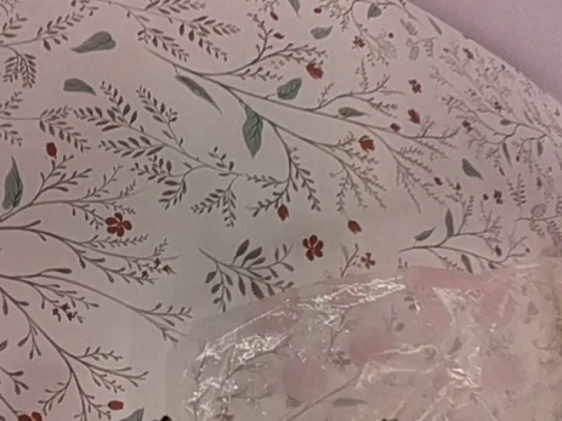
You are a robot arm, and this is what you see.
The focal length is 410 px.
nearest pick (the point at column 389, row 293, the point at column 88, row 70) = the point at column 88, row 70
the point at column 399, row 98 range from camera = 0.365 m
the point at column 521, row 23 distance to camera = 0.455 m
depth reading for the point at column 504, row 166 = 0.412 m
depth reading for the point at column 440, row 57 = 0.422 m
